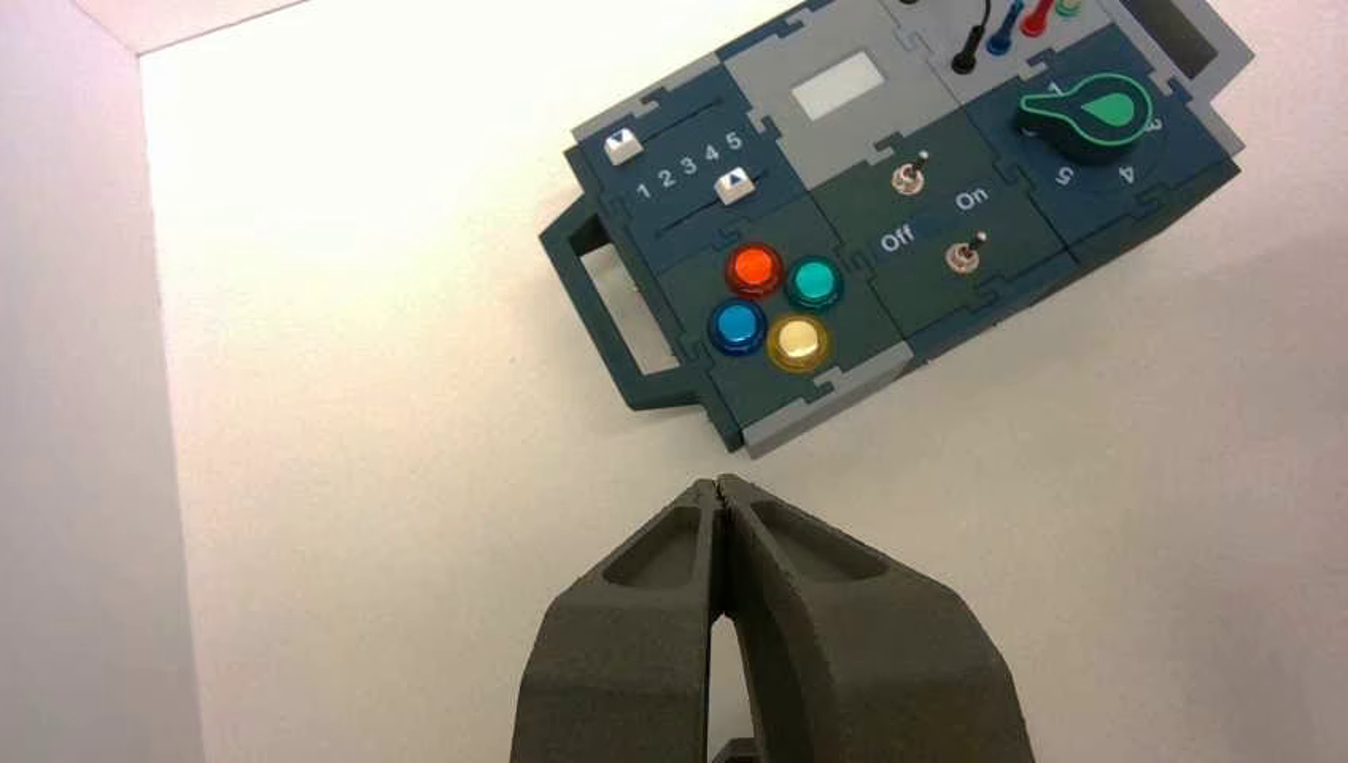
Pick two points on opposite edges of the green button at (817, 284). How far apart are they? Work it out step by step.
Real span: about 2.7 cm
Edge pixels: (787, 284), (840, 284)
Span in pixels = 840 - 787 = 53 px
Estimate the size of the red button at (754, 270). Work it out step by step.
Real span: about 3.0 cm
Edge pixels: (727, 270), (782, 270)
Span in pixels = 782 - 727 = 55 px
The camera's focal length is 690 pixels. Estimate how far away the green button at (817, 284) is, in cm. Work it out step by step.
Distance from the camera = focal length * real span / span in pixels = 690 * 2.7 / 53 = 35.2 cm
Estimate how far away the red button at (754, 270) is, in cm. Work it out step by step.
Distance from the camera = focal length * real span / span in pixels = 690 * 3.0 / 55 = 37.6 cm
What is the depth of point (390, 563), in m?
0.458
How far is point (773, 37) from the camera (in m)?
0.404
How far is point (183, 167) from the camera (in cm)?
54.5
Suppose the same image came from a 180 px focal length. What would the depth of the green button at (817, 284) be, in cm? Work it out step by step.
Distance from the camera = focal length * real span / span in pixels = 180 * 2.7 / 53 = 9.2 cm
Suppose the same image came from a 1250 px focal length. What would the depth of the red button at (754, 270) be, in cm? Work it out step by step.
Distance from the camera = focal length * real span / span in pixels = 1250 * 3.0 / 55 = 68.2 cm
